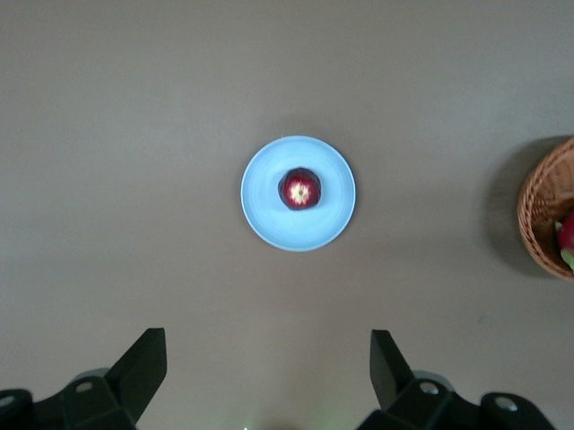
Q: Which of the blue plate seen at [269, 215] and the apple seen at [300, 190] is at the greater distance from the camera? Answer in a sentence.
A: Of the blue plate seen at [269, 215] and the apple seen at [300, 190], the camera is farther from the blue plate.
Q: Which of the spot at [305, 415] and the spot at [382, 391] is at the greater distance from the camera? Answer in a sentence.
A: Of the spot at [305, 415] and the spot at [382, 391], the camera is farther from the spot at [305, 415].
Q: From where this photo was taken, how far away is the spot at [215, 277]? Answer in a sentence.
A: In camera coordinates, the spot at [215, 277] has a depth of 26.3 in.
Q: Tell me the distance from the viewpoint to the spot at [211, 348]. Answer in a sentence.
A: The spot at [211, 348] lies at roughly 27.3 in from the camera.
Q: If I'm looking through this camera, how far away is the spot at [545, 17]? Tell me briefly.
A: The spot at [545, 17] is at a depth of 21.8 in.
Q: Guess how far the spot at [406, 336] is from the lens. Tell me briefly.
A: The spot at [406, 336] sits 26.1 in from the camera.
